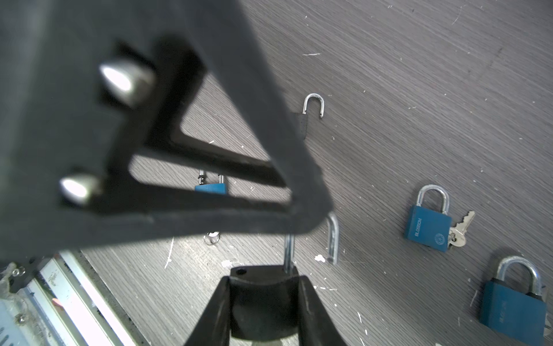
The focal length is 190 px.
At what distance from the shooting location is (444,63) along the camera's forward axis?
0.242 meters

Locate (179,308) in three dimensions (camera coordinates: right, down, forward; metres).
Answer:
(-0.095, 0.140, 0.218)

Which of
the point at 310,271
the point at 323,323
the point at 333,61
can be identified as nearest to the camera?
the point at 323,323

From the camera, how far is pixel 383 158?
0.227 metres

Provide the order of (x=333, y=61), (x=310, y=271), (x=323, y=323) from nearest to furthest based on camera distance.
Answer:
(x=323, y=323) < (x=310, y=271) < (x=333, y=61)

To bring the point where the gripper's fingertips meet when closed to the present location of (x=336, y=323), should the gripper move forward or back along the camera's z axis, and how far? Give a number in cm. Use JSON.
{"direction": "forward", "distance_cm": 10.7}

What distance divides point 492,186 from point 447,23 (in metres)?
0.200

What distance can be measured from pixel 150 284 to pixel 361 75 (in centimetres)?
35.2

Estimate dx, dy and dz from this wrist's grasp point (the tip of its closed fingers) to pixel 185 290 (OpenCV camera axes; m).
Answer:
(-0.088, 0.073, 0.127)

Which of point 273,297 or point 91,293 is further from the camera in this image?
point 91,293

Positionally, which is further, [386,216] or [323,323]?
[386,216]

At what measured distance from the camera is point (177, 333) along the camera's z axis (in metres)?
0.214

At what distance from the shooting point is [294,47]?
10.43 inches

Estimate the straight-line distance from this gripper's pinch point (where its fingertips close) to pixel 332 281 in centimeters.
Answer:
14.8

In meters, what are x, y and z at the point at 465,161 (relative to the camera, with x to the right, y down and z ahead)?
(0.229, -0.014, 0.219)

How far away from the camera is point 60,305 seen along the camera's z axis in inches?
9.09

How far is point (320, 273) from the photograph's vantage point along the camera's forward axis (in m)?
0.211

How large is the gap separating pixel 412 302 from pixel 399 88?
22.8 centimetres

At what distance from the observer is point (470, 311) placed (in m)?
0.193

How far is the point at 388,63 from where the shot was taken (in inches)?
9.78

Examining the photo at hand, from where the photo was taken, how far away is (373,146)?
231mm

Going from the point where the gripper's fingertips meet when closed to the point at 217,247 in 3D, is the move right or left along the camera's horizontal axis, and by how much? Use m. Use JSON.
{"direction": "left", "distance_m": 0.053}

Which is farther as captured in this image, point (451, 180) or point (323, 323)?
point (451, 180)

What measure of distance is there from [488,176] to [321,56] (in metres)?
0.232

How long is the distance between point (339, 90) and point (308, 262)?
0.201 metres

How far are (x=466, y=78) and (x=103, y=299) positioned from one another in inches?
19.75

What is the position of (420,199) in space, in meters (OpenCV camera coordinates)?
(0.174, 0.026, 0.214)
